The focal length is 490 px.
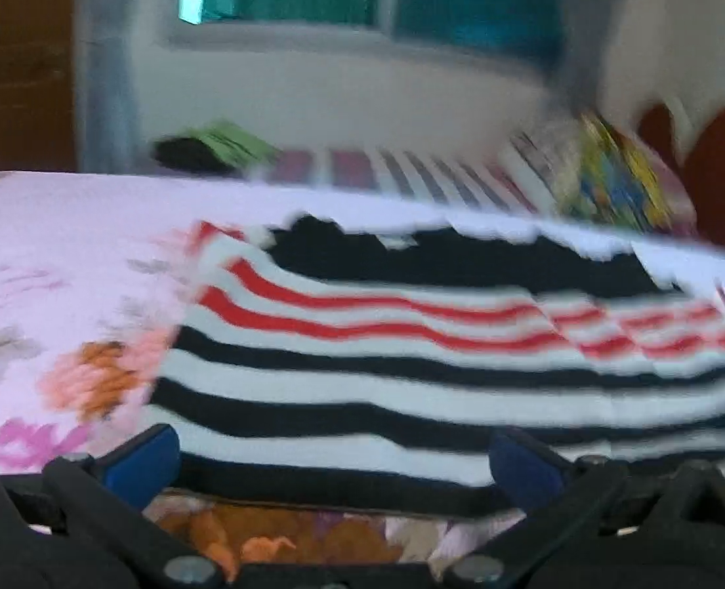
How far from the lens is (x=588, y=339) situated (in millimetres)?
305

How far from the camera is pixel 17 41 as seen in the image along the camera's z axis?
1460mm

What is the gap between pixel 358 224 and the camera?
456 mm

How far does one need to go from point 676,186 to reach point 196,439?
5.098 feet

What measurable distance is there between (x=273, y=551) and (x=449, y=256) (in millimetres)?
292

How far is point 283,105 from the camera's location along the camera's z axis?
1775 millimetres

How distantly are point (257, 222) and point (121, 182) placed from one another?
8.02 inches

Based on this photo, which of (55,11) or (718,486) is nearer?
(718,486)

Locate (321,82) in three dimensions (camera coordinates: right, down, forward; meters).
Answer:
(-0.151, -0.816, 1.754)

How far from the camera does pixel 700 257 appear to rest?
1.791 ft

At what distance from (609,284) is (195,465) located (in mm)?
356

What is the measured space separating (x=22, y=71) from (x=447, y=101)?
1.775 metres

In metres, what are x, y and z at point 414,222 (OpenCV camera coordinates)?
(0.052, -0.072, 0.480)

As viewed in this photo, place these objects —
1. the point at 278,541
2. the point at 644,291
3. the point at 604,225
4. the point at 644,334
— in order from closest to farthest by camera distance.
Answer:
the point at 278,541, the point at 644,334, the point at 644,291, the point at 604,225

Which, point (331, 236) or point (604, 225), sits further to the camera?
point (604, 225)

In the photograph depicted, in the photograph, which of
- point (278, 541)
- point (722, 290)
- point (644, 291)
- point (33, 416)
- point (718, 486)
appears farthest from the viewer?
point (722, 290)

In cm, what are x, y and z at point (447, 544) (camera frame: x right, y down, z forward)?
(3.4, 9.7, 17.1)

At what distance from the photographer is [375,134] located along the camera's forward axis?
1853mm

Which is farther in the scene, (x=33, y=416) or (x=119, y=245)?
(x=119, y=245)

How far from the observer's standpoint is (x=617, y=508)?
0.080 metres

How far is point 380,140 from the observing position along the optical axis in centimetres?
186.5

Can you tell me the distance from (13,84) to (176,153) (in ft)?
3.251

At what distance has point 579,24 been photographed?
1.600 m
